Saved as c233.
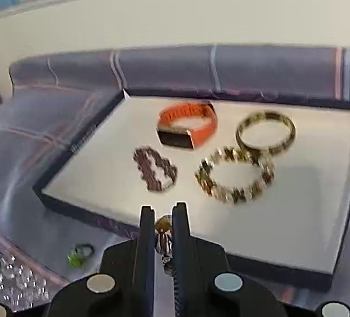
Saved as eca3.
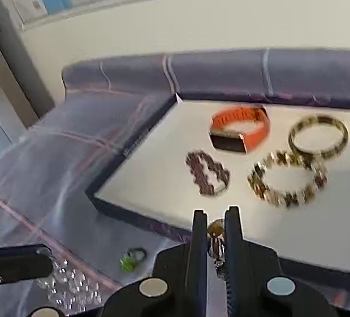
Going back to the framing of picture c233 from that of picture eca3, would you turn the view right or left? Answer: Right.
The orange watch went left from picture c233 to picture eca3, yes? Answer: No.
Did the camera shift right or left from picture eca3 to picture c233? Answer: Right.
